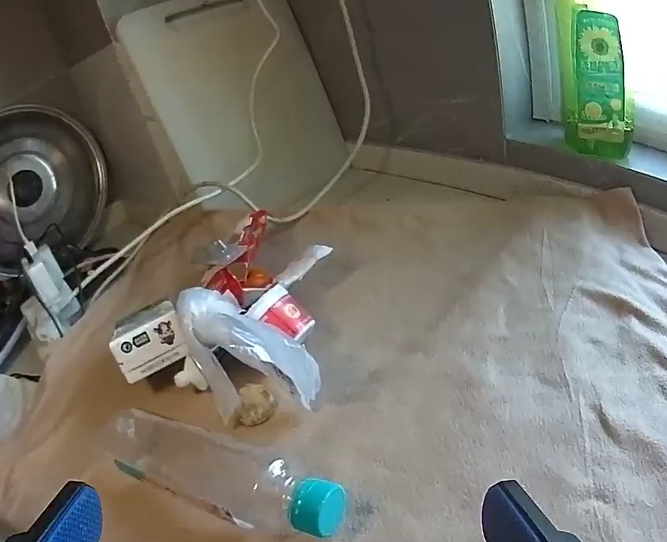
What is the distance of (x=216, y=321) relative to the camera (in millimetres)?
321

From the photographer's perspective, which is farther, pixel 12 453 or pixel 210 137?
pixel 210 137

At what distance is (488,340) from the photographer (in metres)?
0.352

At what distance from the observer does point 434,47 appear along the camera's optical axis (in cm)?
55.0

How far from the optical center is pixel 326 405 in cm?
33.8

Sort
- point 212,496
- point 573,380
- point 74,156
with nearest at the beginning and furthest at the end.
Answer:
point 212,496 → point 573,380 → point 74,156

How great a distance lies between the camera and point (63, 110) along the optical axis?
2.191ft

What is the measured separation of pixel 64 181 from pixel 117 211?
142mm

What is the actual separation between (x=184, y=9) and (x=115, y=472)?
0.580 meters

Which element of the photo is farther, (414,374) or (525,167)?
(525,167)

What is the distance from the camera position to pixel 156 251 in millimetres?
610

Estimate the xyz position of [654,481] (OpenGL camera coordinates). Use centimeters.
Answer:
(21.1, -12.1, -21.4)

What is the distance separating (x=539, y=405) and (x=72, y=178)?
751mm

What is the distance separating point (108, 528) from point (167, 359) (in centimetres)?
14.9

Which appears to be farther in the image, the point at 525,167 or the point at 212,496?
the point at 525,167

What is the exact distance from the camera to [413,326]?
394 mm

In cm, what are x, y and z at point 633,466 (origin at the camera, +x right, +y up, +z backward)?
(20.0, -11.5, -22.8)

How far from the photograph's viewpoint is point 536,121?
599mm

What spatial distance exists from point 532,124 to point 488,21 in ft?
0.573

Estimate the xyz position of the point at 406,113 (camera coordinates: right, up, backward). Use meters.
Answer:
(0.111, 0.237, -0.646)

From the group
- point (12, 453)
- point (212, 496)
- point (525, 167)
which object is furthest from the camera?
point (525, 167)

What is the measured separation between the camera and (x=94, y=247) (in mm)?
746

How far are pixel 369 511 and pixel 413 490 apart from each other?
0.031 metres
